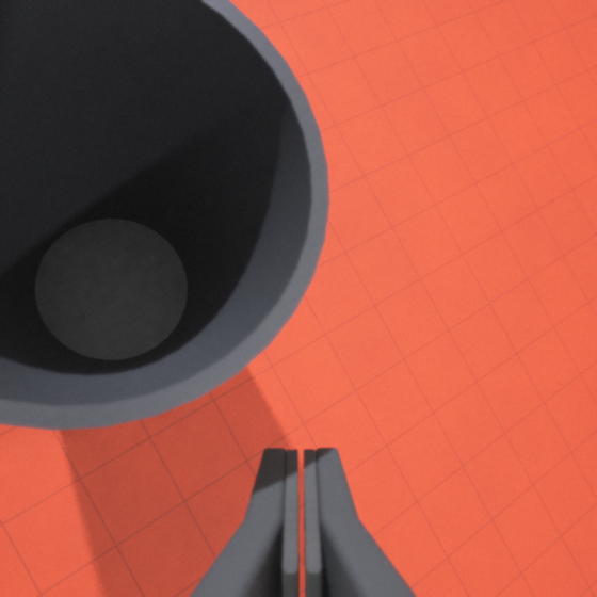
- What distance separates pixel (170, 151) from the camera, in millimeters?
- 123 millimeters from the camera.
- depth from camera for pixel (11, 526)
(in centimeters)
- Pixel (11, 526) sits about 14.6 centimeters away.
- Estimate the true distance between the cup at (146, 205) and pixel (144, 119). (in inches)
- Straight line: 1.6 inches.
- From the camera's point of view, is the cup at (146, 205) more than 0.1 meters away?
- yep
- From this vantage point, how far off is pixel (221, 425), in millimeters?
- Somewhere near 167 millimeters.
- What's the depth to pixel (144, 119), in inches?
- 4.5 inches from the camera.
